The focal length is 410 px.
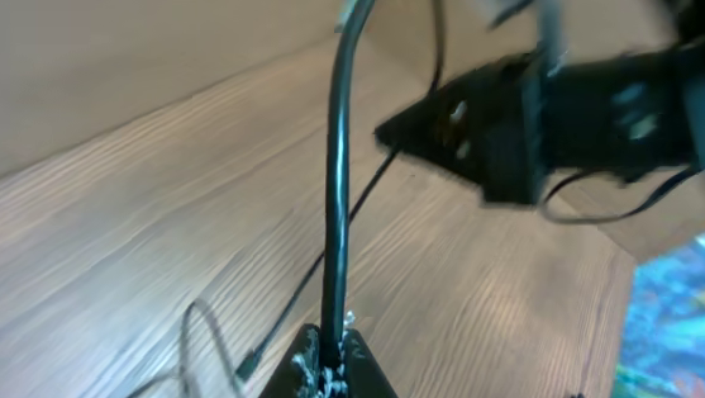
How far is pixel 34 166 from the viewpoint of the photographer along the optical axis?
19.60 inches

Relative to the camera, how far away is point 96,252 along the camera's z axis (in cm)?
47.0

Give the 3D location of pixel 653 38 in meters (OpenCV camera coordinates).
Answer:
(0.492, -0.262, 0.688)

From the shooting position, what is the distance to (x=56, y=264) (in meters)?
0.45

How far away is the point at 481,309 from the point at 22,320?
1.942 feet

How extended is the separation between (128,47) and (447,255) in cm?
54.7

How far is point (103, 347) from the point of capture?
1.378 ft

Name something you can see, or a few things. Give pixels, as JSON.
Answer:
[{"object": "black cable", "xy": [337, 162]}]

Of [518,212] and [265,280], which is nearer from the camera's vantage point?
[265,280]

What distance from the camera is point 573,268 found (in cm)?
78.3

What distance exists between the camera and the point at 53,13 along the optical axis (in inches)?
15.60

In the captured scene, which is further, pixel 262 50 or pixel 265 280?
pixel 262 50

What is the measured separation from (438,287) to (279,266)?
25.0cm

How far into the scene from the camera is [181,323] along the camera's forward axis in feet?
1.52

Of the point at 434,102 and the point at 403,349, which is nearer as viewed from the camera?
the point at 434,102

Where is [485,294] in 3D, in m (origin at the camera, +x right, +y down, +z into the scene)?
(0.212, 0.153, 0.663)

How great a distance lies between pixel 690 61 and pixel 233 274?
478mm

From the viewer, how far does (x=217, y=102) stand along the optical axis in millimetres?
676
